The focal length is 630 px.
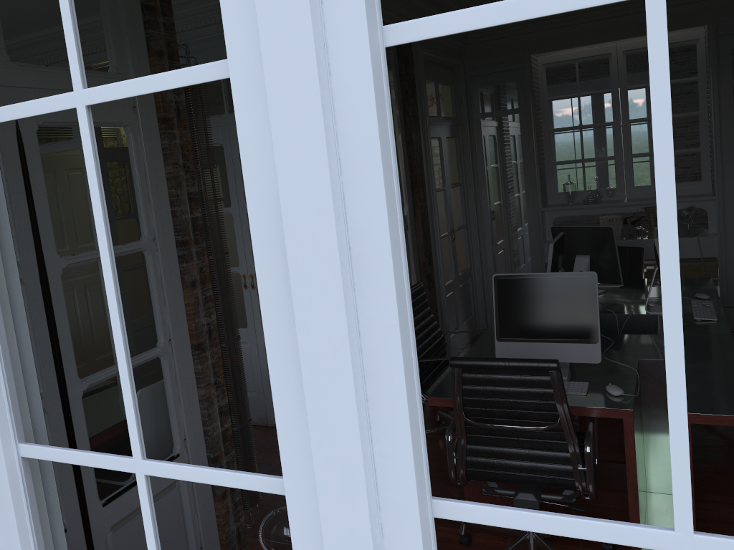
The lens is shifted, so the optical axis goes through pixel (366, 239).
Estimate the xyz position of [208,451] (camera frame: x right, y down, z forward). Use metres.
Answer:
(-0.69, 0.92, 2.76)

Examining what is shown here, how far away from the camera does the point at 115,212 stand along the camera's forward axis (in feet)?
7.82

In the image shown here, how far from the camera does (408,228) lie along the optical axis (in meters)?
4.86

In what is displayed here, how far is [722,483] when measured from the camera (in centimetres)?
326

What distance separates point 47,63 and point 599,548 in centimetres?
494

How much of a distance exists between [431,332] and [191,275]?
179cm

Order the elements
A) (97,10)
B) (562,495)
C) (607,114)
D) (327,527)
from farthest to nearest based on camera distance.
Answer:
1. (607,114)
2. (97,10)
3. (562,495)
4. (327,527)

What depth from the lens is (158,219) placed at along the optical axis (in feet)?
8.34

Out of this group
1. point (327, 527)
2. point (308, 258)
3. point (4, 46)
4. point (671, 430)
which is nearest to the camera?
point (671, 430)

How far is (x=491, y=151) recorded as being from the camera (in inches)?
288

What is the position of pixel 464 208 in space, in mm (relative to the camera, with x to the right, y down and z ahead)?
(947, -307, 6186)

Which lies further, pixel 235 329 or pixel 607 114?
pixel 607 114

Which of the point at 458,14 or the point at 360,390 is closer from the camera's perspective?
the point at 458,14

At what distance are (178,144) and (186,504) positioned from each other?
1.50m

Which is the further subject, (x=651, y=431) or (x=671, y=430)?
(x=651, y=431)

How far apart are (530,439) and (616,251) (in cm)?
217

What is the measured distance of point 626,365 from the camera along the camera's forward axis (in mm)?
3013

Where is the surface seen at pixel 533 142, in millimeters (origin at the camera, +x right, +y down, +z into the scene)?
(1594, -926, 6070)

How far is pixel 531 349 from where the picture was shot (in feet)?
9.86

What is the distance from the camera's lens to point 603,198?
620cm

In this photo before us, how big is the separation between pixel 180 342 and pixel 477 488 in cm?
173

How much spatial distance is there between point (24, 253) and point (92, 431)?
681 mm

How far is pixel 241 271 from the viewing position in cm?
452
